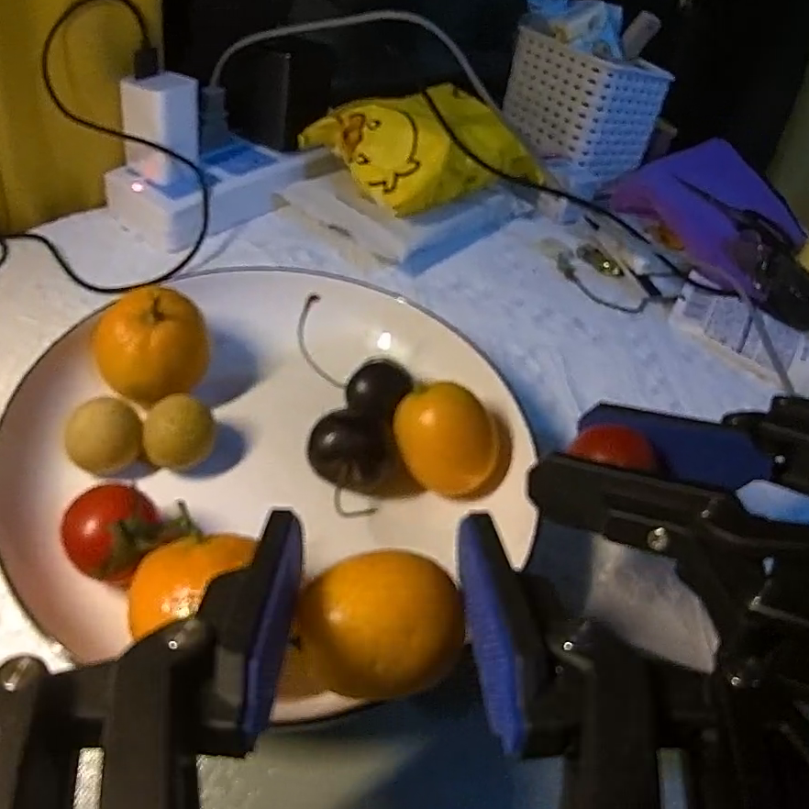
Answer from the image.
Input: Counting pixel rows from the top of the image, which of the oval orange fruit at x=443, y=438 or the mandarin at x=182, y=588 has the higher row index?
Output: the mandarin
Input: If the stemmed tomato at x=105, y=529 were slid straight up to the top edge of the photo, would it still be in the left half?
Output: yes
Input: If you tore the picture into two strips with a vertical tear separating the mandarin at x=182, y=588 from the oval orange fruit at x=443, y=438, which strip would the oval orange fruit at x=443, y=438 be on, the left or right strip?
Output: right
Input: If you tore the picture into two strips with a vertical tear separating the mandarin at x=182, y=588 from the oval orange fruit at x=443, y=438, which strip would the mandarin at x=182, y=588 be on, the left or right strip?
Output: left
Input: If a banner gradually covered the image from the top down, which of the mandarin at x=182, y=588 or the oval orange fruit at x=443, y=438 would be hidden first?
Output: the oval orange fruit
Input: After spinning the image a full circle, would the red tomato at x=614, y=442 lie left or right of centre?
Output: right
